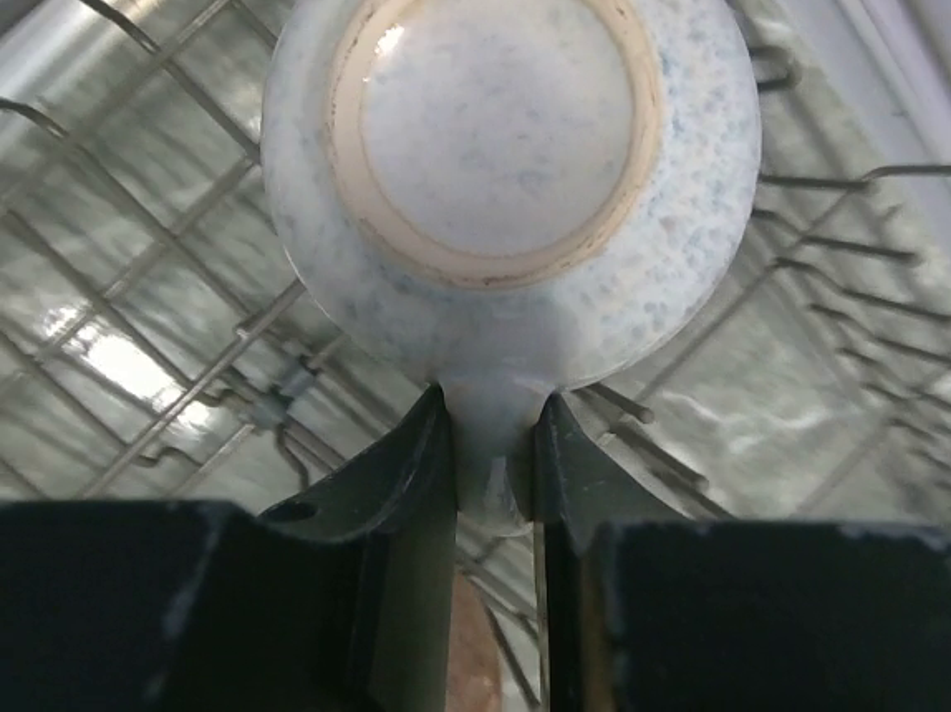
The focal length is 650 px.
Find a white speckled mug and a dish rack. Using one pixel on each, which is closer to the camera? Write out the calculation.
White speckled mug: pixel (509, 133), depth ~ 11.2 cm
Dish rack: pixel (840, 384), depth ~ 35.3 cm
Depths: 11.2 < 35.3
Closer: white speckled mug
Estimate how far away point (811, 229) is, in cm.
32.8
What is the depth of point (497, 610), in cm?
31.3
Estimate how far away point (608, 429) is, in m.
0.317
